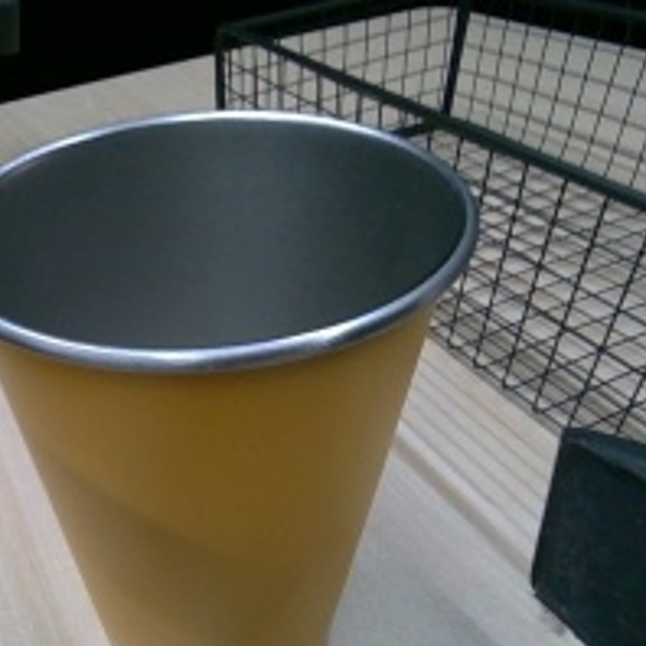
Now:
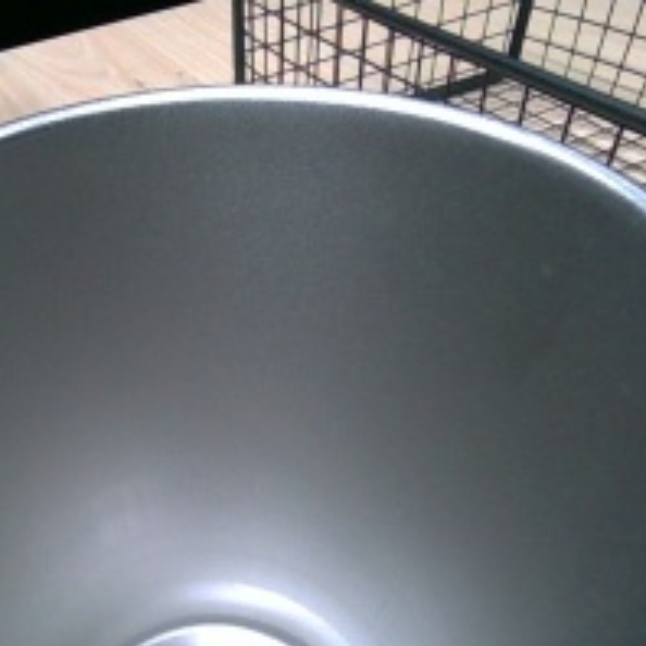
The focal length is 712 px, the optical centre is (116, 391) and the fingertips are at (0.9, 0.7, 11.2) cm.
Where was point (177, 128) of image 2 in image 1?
[186, 129]
